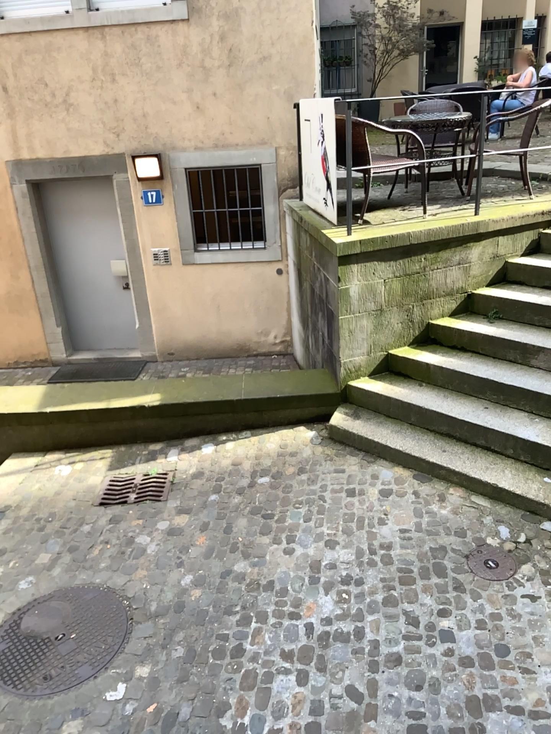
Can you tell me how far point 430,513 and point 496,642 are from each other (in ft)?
3.21

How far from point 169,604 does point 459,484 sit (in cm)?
195

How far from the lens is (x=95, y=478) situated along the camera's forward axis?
4.52 meters

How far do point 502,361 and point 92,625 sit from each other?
3251mm

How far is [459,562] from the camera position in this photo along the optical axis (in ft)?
11.0

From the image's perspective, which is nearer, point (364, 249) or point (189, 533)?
point (189, 533)

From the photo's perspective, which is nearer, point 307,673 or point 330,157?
point 307,673

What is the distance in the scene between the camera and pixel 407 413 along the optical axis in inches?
177

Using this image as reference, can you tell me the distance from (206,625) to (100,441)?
7.16 feet

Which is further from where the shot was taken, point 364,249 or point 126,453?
point 126,453

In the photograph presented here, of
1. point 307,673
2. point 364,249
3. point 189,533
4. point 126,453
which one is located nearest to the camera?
point 307,673

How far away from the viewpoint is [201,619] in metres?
3.18

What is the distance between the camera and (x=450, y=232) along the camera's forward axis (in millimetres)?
4707

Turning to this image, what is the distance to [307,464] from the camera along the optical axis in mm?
4430

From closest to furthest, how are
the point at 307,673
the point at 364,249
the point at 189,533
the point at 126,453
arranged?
the point at 307,673, the point at 189,533, the point at 364,249, the point at 126,453

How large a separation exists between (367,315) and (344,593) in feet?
7.14

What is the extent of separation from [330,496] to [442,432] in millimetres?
953

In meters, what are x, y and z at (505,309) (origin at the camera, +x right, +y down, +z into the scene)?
(1.81, -0.39, 4.81)

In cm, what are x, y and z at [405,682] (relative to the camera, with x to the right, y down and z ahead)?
(58, 143, 272)

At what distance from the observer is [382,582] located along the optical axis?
3.28m

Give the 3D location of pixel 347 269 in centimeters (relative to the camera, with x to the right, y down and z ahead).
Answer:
(54, -67, 457)

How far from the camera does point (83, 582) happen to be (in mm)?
3514

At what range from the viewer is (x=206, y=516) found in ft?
13.1
